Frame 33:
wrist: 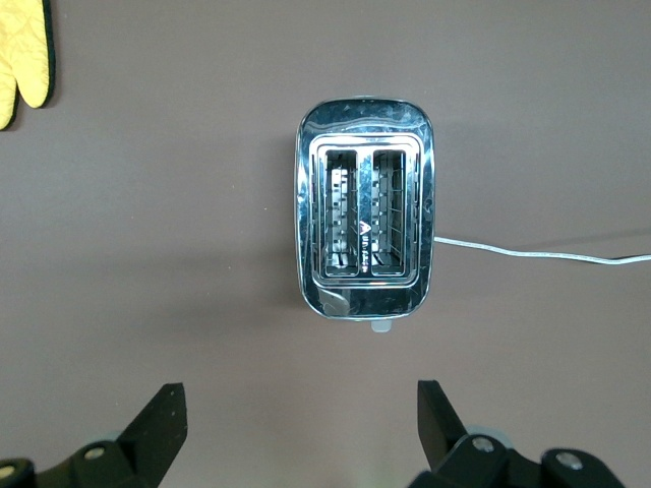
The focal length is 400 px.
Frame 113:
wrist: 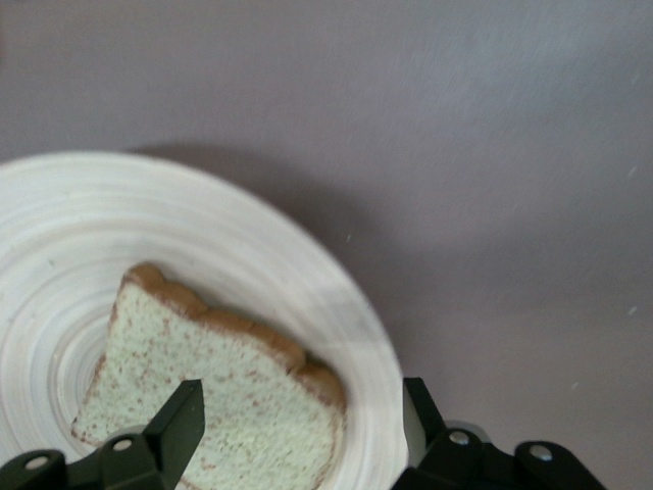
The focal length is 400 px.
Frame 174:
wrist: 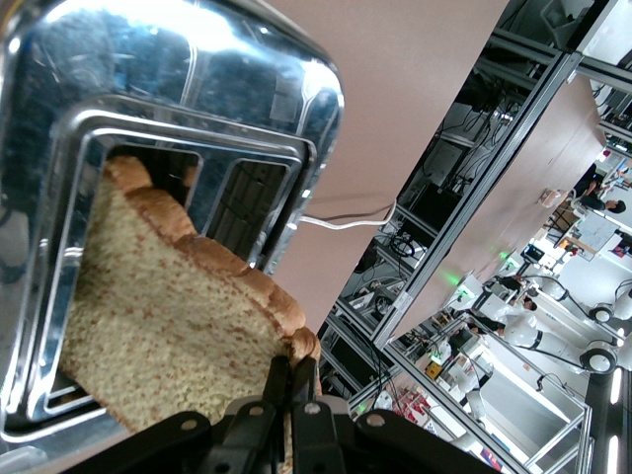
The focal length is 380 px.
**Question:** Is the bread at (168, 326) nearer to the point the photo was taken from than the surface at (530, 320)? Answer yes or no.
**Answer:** yes

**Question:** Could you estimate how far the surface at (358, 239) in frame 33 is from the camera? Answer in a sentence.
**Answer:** The distance from the camera to the surface at (358, 239) in frame 33 comes out to 45.0 centimeters.

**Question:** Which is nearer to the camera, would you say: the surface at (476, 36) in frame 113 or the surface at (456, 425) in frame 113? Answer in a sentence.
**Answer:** Checking the surface at (476, 36) in frame 113 against the surface at (456, 425) in frame 113, the one with less depth is the surface at (476, 36) in frame 113.

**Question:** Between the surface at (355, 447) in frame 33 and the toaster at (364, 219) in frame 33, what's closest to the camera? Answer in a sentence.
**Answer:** In the depth comparison of the surface at (355, 447) in frame 33 and the toaster at (364, 219) in frame 33, the closer one is the toaster at (364, 219) in frame 33.

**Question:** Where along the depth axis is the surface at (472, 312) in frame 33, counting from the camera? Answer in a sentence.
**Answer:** From the look of it, the surface at (472, 312) in frame 33 is 63.4 centimeters from the camera.

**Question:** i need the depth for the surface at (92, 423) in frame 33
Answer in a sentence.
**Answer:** The surface at (92, 423) in frame 33 appears at a camera distance of 66.3 centimeters.

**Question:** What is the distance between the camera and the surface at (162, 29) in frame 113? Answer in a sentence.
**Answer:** The z-distance from the camera to the surface at (162, 29) in frame 113 is 20.0 centimeters.

